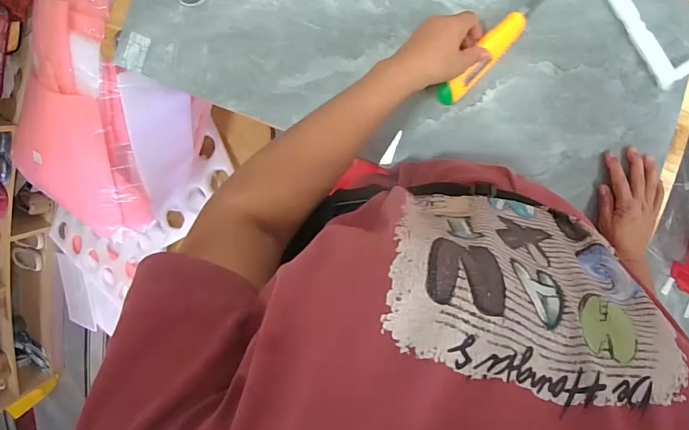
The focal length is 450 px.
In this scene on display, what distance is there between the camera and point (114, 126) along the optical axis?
3.126 ft

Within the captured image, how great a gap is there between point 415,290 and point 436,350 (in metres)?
0.030

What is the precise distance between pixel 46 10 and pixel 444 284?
110.5 cm

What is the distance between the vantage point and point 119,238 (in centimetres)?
117.2

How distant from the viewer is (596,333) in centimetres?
20.6

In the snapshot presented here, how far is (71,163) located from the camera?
1.036 meters

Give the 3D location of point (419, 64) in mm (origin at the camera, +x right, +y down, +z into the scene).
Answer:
(68, -137, 390)

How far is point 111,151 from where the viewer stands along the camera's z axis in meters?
0.997

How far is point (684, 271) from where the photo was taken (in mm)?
1086

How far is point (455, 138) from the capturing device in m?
0.527

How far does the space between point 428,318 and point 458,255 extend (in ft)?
0.136

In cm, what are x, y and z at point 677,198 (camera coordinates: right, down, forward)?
(105.3, -1.2, 115.2)

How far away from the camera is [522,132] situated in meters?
0.505

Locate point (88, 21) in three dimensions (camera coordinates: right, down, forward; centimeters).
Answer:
(-56.1, -37.6, 77.8)

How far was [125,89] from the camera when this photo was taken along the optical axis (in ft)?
2.998
